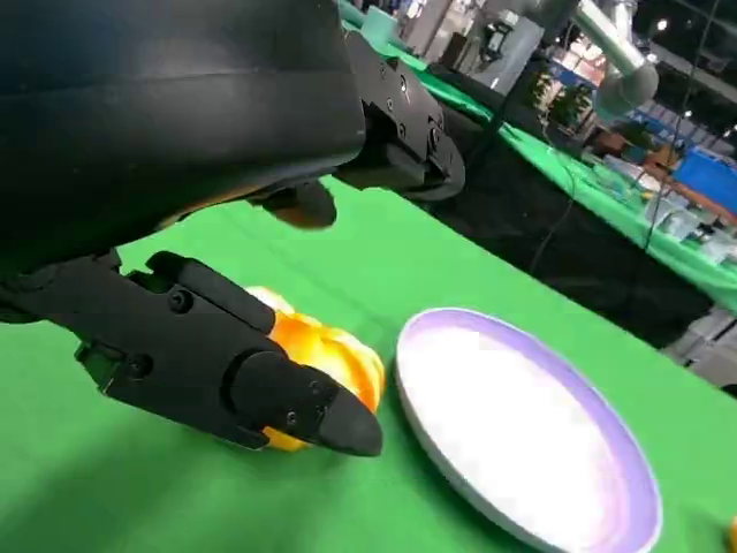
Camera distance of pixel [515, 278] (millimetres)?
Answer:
Pixel [515, 278] sits about 593 mm away.
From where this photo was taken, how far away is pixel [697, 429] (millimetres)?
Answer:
474 mm from the camera.
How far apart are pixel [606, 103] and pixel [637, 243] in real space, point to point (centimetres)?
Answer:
Best guess: 86.2 cm.
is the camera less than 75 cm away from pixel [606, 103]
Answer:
no
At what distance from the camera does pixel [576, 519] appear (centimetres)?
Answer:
It's about 27.1 cm away.
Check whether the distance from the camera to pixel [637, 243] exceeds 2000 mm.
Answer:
no
